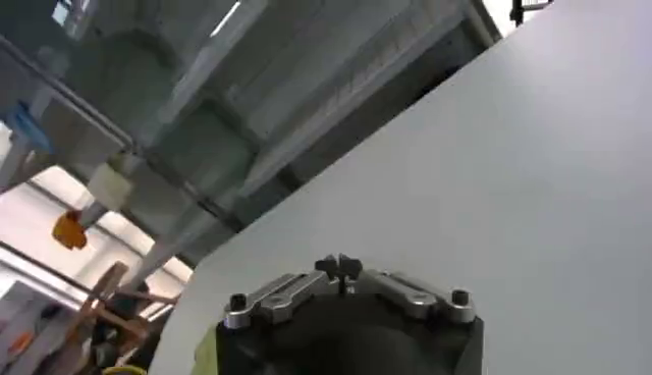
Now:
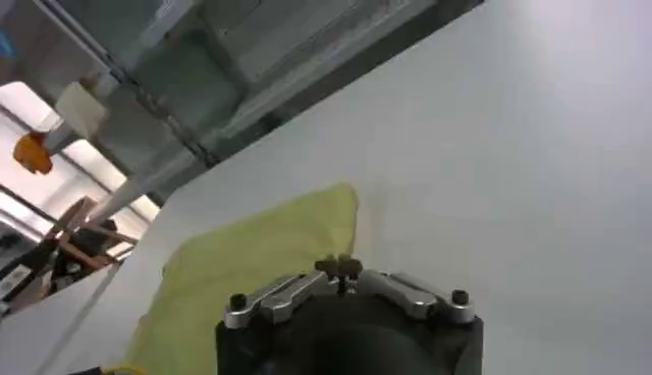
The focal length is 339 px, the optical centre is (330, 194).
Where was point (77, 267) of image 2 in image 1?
[114, 332]
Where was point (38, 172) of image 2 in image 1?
[74, 248]
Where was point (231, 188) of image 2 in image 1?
[250, 258]
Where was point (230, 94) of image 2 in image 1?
[243, 153]
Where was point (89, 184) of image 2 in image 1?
[120, 250]
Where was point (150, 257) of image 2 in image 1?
[180, 333]
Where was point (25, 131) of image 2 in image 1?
[63, 211]
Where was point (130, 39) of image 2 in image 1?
[149, 119]
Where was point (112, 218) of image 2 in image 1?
[144, 280]
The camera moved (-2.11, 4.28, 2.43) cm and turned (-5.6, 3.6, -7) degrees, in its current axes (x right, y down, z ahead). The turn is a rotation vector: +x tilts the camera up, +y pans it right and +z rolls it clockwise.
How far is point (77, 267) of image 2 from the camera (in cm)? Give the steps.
In image 1: (114, 332)
Lens distortion: small
Corrected for the turn = (114, 332) rotated by (5.6, -3.6, 7) degrees = (77, 271)
Parallax in y = 271 - 267 = 4 px, too small to triangulate
Depth ≈ 225.9 cm
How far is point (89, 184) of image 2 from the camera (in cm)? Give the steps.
In image 1: (120, 250)
Lens distortion: small
Corrected for the turn = (120, 250) rotated by (5.6, -3.6, 7) degrees = (88, 190)
Parallax in y = 190 - 184 = 6 px, too small to triangulate
Depth ≈ 233.8 cm
